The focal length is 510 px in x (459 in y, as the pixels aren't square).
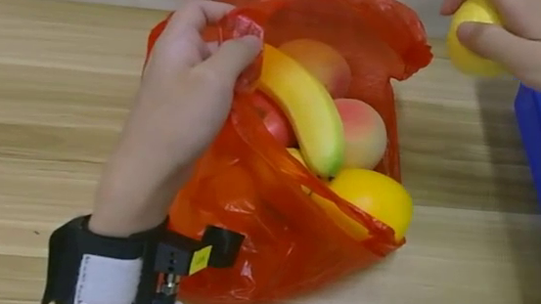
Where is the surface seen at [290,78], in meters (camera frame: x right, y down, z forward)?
(0.017, -0.066, 0.410)

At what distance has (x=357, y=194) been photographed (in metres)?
0.393

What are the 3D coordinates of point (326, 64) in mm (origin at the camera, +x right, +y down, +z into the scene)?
(52, -89, 461)

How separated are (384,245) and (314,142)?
10.3 centimetres

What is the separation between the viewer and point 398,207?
400mm

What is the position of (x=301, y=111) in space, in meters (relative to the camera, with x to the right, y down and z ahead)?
(0.025, -0.036, 0.399)

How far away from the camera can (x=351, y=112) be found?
435 mm

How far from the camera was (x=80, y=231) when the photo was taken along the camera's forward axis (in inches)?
10.67

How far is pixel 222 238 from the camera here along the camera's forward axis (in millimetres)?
327

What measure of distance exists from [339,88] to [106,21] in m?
0.289

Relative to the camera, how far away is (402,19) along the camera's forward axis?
37.5 cm

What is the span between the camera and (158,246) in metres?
0.287

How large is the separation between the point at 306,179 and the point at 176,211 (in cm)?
10.2

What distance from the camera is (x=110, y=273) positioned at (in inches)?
10.53

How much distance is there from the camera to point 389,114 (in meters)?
0.507
